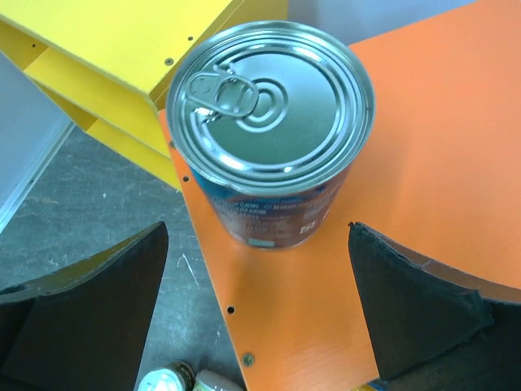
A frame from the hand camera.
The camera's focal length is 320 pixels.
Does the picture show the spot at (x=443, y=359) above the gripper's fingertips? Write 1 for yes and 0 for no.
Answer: 0
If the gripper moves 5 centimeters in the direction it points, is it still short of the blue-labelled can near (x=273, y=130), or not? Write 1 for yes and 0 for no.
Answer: 0
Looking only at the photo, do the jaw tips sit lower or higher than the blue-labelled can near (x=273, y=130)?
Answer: lower
